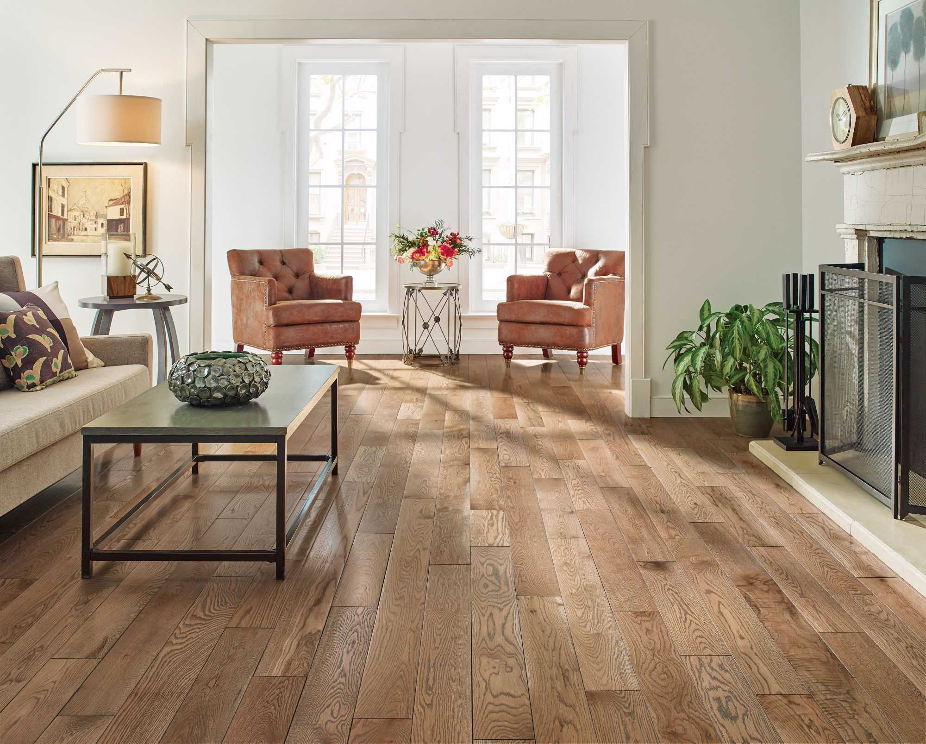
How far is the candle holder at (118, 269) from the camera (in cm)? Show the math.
Edges: (118, 234), (119, 298)
Actual size ~ 34.6 cm
Size in the image = sqrt((119 - 118)**2 + (298 - 234)**2) = 64 px
Focal length ~ 850 px
Depth = focal length * actual size / size in the image = 850 * 34.6 / 64 = 459.5 cm
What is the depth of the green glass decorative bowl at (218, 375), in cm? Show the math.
Edges: (167, 378), (270, 378)
Actual size ~ 34.1 cm
Size in the image = 270 - 167 = 103 px
Depth = focal length * actual size / size in the image = 850 * 34.1 / 103 = 281.4 cm
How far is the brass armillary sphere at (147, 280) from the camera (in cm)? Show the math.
Edges: (145, 253), (156, 299)
Actual size ~ 27.3 cm
Size in the image = sqrt((156 - 145)**2 + (299 - 253)**2) = 47 px
Depth = focal length * actual size / size in the image = 850 * 27.3 / 47 = 493.7 cm
